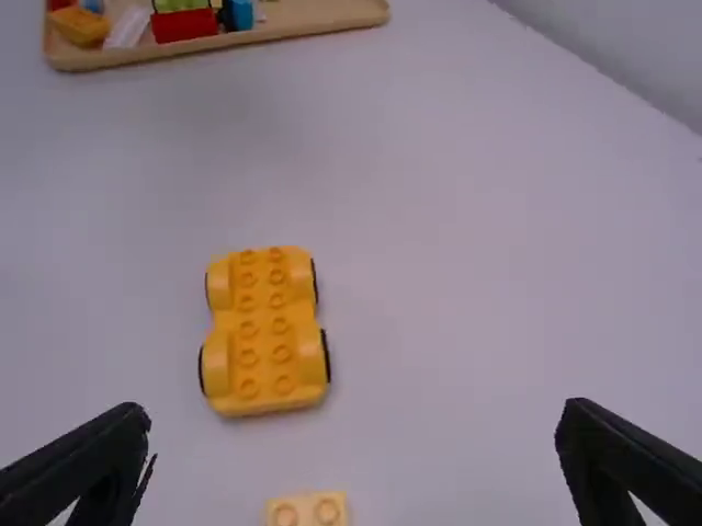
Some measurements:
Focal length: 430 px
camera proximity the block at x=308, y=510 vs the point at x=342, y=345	block at x=308, y=510
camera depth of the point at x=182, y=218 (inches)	11.6
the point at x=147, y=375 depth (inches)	8.8
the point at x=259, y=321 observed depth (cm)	22.0
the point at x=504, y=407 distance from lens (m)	0.216
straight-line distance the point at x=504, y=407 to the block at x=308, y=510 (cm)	10.8
